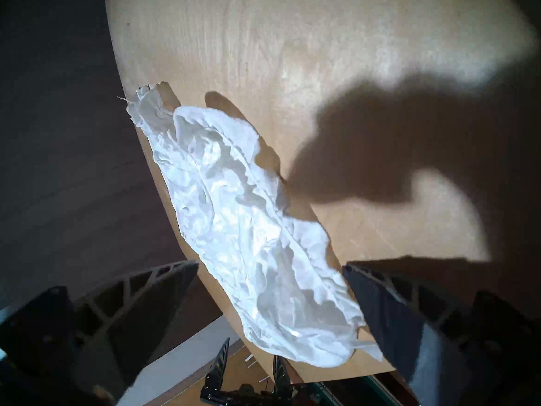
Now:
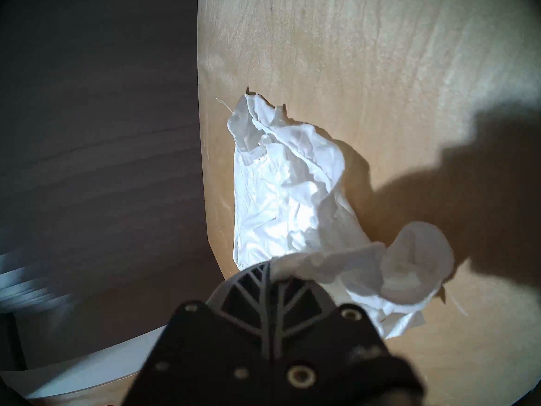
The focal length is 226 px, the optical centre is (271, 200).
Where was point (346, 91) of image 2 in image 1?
[155, 63]
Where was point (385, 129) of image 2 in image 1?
[166, 71]
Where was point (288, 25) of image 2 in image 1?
[136, 43]
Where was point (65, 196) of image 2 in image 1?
[51, 240]
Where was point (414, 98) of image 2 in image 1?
[164, 50]
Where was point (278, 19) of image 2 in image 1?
[133, 42]
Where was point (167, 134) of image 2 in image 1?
[132, 166]
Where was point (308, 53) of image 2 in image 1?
[143, 53]
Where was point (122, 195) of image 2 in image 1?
[103, 232]
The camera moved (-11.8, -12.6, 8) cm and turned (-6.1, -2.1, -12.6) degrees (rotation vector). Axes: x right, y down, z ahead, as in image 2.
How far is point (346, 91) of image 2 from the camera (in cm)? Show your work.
Same point in image 1: (155, 63)
Lens distortion: too large to triangulate
Depth: about 12.0 cm
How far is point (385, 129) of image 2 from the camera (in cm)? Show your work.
Same point in image 1: (166, 71)
Lens distortion: too large to triangulate
Depth: about 10.8 cm
